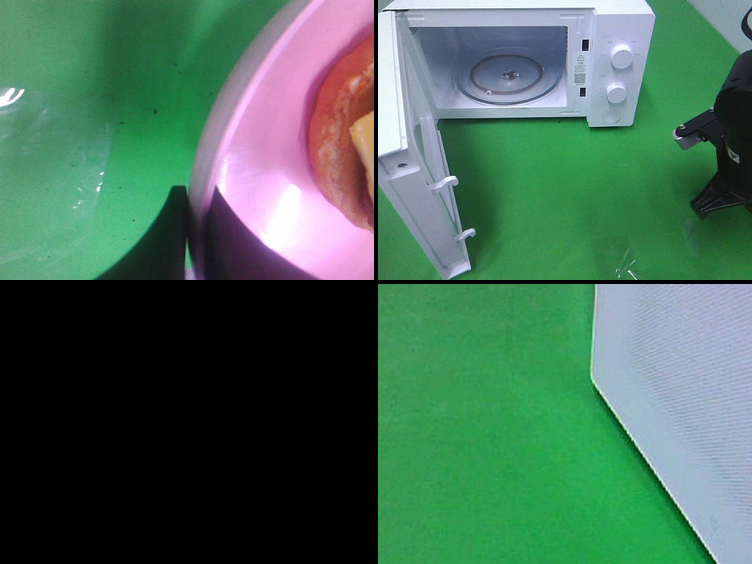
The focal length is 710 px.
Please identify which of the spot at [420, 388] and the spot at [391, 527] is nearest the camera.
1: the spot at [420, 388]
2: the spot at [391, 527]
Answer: 2: the spot at [391, 527]
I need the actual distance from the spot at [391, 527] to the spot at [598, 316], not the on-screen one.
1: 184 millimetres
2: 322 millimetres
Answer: 1: 184 millimetres
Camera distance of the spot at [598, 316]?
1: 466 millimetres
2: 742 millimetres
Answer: 1: 466 millimetres
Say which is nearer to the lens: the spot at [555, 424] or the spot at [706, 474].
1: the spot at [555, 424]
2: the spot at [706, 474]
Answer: 2: the spot at [706, 474]
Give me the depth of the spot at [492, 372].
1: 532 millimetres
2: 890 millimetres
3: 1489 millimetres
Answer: 1: 532 millimetres
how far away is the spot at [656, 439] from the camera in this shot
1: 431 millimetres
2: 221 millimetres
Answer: 1: 431 millimetres
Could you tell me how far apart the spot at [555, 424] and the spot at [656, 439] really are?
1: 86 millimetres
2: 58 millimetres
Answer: 1: 86 millimetres
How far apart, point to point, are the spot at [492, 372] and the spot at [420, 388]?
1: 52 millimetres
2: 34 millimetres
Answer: 1: 52 millimetres
